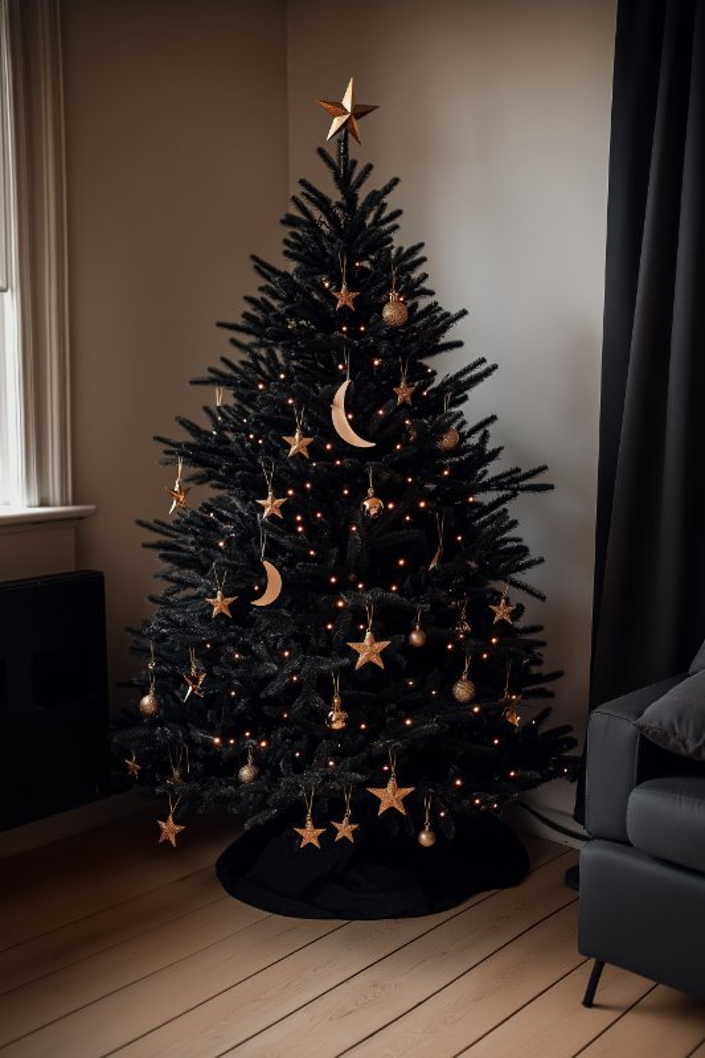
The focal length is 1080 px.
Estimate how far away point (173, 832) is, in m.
2.594
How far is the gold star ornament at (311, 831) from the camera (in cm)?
235.9
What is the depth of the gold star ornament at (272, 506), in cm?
230.9
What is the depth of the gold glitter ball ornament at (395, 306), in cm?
232.4
